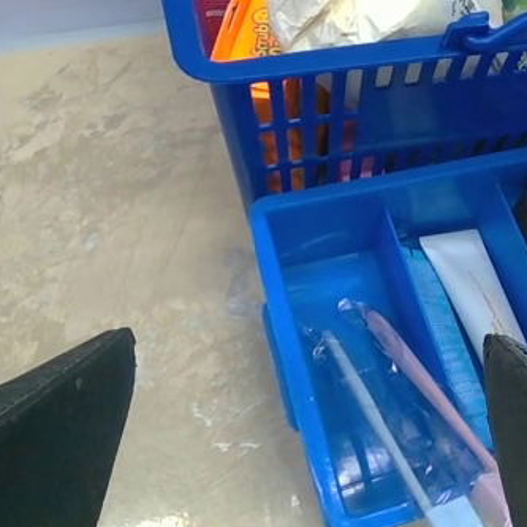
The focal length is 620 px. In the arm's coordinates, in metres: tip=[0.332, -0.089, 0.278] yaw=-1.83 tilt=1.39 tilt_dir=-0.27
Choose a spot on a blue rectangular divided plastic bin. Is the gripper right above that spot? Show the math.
Blue rectangular divided plastic bin: at (333, 241)
Going straight down, the gripper lands at: (297, 511)
Error right in the image ≈ 0.019 m
Error up in the image ≈ 0.170 m
Image right, in the arm's axes = (cos(yaw), sin(yaw)) = (cos(-1.83), sin(-1.83)) = (-0.256, -0.967)
Image up, in the arm's axes = (-sin(yaw), cos(yaw)) = (0.967, -0.256)
Move = error right · image right + error up · image up = 0.019 · (-0.256, -0.967) + 0.170 · (0.967, -0.256) = (0.160, -0.062) m
New position = tip + move = (0.332, -0.089) + (0.160, -0.062) = (0.492, -0.151) m
Distance to move = √(0.160² + (-0.062)²) = 0.172 m
Lined up (within 0.02 m)? 0.172 ≥ 0.02, so no
